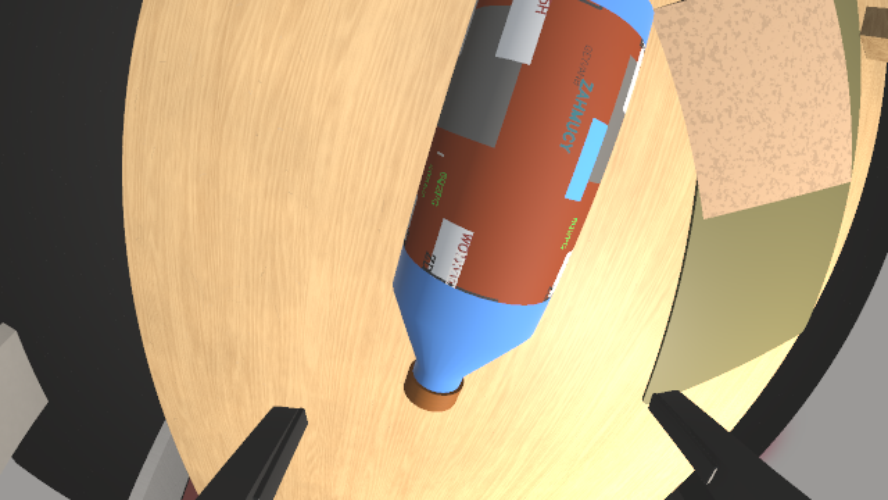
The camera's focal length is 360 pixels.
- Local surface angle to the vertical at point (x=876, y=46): 0 deg
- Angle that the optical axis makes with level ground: 65 deg
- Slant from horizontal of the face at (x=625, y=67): 27 deg
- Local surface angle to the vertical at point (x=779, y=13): 60 deg
